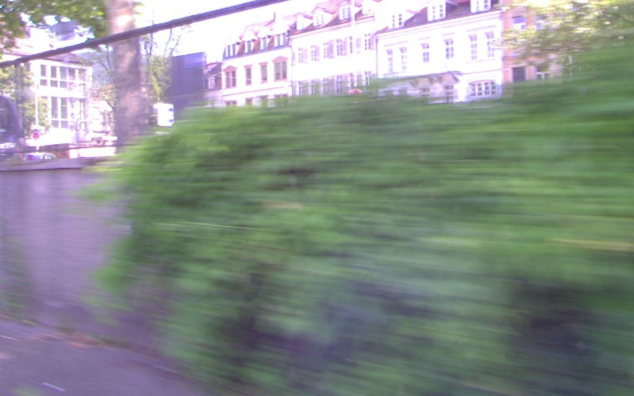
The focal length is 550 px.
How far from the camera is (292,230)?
273 centimetres

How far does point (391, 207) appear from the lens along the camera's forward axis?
2.60 m

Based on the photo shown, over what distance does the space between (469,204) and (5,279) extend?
5.01m

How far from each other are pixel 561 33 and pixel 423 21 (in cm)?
83

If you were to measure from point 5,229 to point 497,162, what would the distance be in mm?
4939

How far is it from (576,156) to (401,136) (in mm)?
901

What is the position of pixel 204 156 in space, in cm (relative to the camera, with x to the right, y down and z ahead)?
(-64, -23, 329)

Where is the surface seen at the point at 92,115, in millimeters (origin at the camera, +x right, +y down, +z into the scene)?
(-1953, -705, 5094)

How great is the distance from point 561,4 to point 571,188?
1.04 metres

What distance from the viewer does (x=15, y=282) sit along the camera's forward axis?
5.64 m

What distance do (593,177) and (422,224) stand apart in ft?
2.36

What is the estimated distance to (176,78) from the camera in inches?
192

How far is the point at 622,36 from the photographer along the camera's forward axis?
226 centimetres

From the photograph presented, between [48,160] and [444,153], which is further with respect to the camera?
[48,160]

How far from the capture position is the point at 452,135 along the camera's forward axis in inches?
105

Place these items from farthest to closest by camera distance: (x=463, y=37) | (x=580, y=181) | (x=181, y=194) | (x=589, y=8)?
(x=181, y=194), (x=463, y=37), (x=589, y=8), (x=580, y=181)

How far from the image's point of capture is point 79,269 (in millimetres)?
4983

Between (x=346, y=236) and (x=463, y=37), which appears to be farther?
(x=463, y=37)

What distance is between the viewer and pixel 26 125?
19.5 feet

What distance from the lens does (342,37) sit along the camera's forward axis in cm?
338

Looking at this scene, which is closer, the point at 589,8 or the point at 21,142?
the point at 589,8

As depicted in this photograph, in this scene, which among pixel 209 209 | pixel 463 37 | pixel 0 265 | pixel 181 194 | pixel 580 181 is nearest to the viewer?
pixel 580 181

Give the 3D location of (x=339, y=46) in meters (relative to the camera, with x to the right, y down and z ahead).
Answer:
(0.14, -0.89, 3.37)
